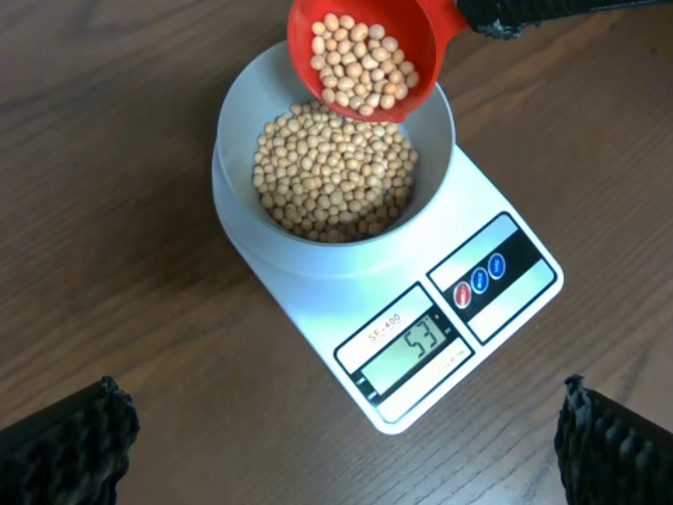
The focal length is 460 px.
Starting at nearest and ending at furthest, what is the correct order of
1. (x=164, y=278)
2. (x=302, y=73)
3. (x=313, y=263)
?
(x=302, y=73) < (x=313, y=263) < (x=164, y=278)

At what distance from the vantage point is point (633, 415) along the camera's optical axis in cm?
7.8

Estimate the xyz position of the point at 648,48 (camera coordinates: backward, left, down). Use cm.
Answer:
(-34.1, -24.1, -15.8)

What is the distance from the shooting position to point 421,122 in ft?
0.840

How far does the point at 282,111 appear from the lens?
26.9 centimetres

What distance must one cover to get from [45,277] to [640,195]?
40.3 centimetres

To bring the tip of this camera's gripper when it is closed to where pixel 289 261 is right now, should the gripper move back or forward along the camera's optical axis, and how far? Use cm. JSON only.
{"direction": "forward", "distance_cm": 14.3}

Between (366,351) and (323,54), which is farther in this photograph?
(366,351)

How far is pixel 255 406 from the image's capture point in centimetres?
27.6

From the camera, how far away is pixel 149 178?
1.020 feet

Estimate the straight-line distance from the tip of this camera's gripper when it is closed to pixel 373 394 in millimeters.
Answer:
175

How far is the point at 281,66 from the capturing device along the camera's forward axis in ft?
0.817

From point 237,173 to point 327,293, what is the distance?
8.5cm

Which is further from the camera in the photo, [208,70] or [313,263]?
[208,70]

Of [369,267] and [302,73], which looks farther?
[369,267]

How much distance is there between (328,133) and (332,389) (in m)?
0.153

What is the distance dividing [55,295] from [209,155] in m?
0.133

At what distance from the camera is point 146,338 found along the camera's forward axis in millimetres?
285

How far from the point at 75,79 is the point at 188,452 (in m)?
0.268

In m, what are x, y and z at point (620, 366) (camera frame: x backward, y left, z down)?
(-0.283, -0.181, 0.073)

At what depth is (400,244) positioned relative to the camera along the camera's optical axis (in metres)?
0.256

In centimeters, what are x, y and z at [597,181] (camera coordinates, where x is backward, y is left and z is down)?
(-31.4, -18.4, -5.0)

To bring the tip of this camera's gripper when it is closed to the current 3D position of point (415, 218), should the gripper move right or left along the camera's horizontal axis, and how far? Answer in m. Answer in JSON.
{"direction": "right", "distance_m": 0.036}

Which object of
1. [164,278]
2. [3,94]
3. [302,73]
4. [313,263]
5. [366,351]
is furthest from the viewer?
[3,94]

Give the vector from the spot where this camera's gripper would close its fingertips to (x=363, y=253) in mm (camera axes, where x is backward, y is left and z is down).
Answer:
(-138, -12, -33)

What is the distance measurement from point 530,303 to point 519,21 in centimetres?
17.9

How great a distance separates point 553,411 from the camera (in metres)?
0.276
